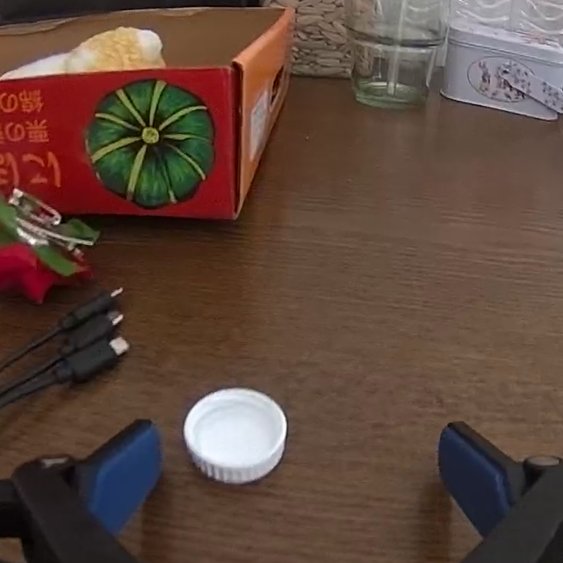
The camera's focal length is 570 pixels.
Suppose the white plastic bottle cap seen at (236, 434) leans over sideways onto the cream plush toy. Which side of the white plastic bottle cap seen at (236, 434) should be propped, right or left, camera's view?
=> Left
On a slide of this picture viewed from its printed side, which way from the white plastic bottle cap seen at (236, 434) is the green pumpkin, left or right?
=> Left
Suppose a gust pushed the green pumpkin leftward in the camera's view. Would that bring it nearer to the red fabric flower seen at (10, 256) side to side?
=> Yes
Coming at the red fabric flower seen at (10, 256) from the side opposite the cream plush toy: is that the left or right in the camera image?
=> Left
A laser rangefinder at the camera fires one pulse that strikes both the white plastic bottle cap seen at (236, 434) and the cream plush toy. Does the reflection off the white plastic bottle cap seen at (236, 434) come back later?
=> No
